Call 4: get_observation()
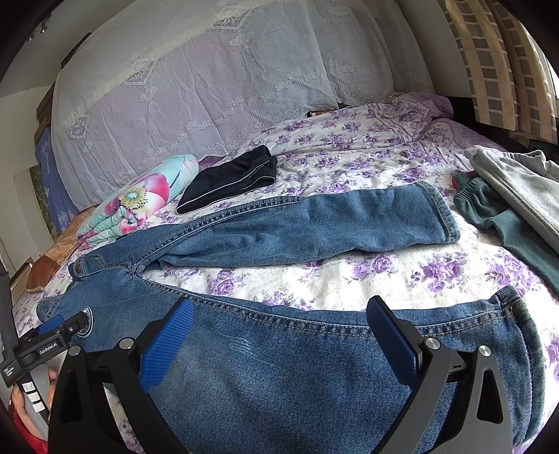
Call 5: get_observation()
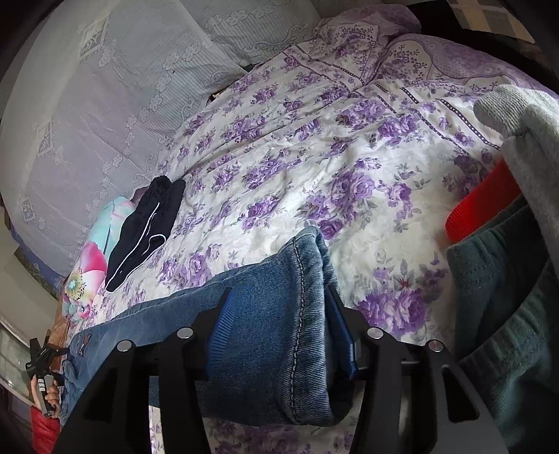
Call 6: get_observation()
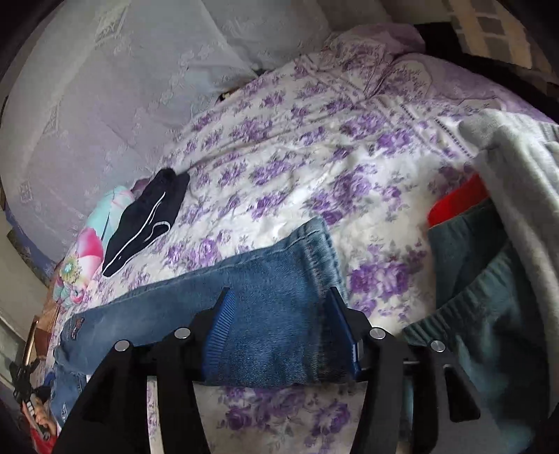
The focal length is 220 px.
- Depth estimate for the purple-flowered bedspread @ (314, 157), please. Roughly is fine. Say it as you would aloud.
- two hundred seventy millimetres
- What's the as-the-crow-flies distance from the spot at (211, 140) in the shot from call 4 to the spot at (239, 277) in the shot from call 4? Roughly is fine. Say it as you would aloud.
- seven hundred twenty-eight millimetres
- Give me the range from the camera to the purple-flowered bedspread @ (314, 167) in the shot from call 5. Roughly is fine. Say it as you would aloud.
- two hundred ten millimetres
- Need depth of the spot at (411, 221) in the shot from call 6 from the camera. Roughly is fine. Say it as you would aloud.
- one hundred thirty-three millimetres
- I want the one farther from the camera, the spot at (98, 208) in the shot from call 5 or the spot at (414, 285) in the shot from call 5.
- the spot at (98, 208) in the shot from call 5
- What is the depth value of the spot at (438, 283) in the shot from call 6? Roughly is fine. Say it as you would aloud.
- eighty-nine millimetres
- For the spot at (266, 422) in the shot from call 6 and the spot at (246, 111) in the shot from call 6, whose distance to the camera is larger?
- the spot at (246, 111) in the shot from call 6
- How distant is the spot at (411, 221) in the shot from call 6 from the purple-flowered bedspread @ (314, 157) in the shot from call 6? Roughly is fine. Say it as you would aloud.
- one hundred seventy-three millimetres
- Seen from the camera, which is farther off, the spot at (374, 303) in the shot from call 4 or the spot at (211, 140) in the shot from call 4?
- the spot at (211, 140) in the shot from call 4
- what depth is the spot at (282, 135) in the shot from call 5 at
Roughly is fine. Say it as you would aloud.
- three hundred five millimetres
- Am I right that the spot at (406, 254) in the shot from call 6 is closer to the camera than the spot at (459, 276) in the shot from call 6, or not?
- nope
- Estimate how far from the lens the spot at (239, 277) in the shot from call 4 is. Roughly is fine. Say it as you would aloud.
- two hundred thirty millimetres
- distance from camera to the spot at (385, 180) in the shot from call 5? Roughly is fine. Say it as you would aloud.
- one hundred thirty-eight millimetres
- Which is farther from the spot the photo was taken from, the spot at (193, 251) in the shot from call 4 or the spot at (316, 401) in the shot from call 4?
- the spot at (193, 251) in the shot from call 4
